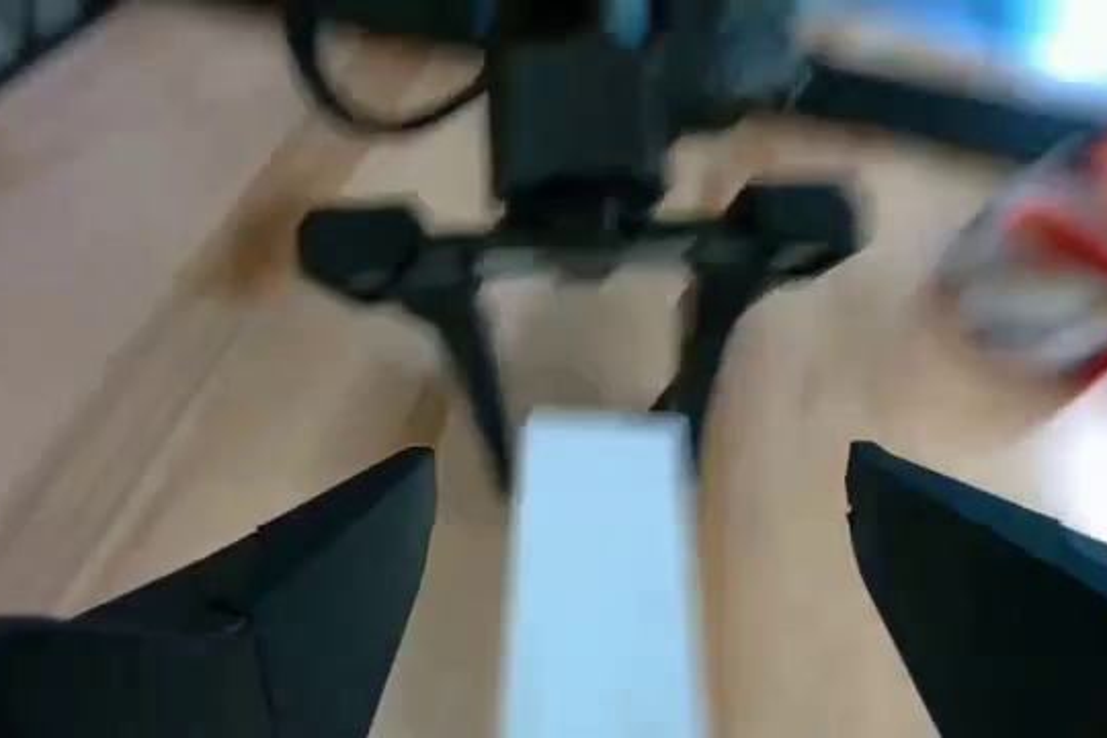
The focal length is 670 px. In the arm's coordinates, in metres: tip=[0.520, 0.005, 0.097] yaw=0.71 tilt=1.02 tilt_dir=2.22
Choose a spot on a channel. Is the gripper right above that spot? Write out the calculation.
Channel: at (599, 554)
Going straight down, the gripper lands at: (608, 633)
Offset right in the picture ≈ -0.002 m
Offset up in the picture ≈ 0.021 m
Picture right, in the arm's axes = (cos(yaw), sin(yaw)) = (cos(0.71), sin(0.71)) = (0.758, 0.652)
Picture up, in the arm's axes = (-sin(yaw), cos(yaw)) = (-0.652, 0.758)
Move = offset right × picture right + offset up × picture up = -0.002 × (0.758, 0.652) + 0.021 × (-0.652, 0.758) = (-0.015, 0.015) m
New position = tip + move = (0.520, 0.005) + (-0.015, 0.015) = (0.505, 0.020) m
Length of the move = √((-0.015)² + 0.015²) = 0.021 m
Lined up (within 0.02 m)? 0.021 ≥ 0.02, so no
